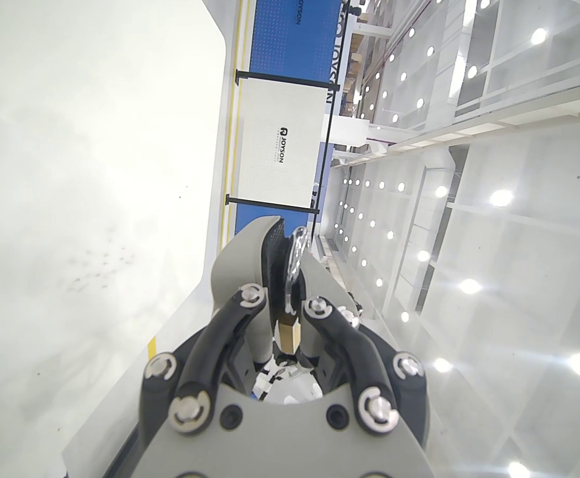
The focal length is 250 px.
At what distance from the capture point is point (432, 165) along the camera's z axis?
385.80 inches

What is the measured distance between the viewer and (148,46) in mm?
299

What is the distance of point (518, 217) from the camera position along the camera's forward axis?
707.6cm

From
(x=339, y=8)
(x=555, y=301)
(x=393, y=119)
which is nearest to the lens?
(x=339, y=8)

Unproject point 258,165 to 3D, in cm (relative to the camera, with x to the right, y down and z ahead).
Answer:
(-40.3, -93.7, 323.6)

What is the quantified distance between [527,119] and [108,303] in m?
9.778

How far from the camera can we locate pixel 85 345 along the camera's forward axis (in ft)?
0.941

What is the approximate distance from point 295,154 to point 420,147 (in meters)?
9.281

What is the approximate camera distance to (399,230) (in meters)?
10.525

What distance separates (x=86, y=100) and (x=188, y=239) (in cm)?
35.9

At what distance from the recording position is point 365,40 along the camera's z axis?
476.28 inches

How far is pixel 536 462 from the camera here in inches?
201.57

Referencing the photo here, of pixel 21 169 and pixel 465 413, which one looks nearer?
pixel 21 169

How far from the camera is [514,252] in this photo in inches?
277.80

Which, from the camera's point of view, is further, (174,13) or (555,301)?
(555,301)

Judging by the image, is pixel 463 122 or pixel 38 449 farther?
pixel 463 122

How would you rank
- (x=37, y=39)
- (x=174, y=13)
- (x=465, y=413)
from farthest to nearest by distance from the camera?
(x=465, y=413) → (x=174, y=13) → (x=37, y=39)

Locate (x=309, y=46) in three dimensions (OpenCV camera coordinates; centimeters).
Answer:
(22.5, -217.6, 280.8)

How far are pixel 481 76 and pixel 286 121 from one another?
8654mm

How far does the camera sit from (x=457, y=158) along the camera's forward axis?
30.324 ft

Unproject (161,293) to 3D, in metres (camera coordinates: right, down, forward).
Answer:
(-0.244, 0.104, 0.469)

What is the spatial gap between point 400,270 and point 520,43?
26.129 ft

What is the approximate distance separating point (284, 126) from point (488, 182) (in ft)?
27.156
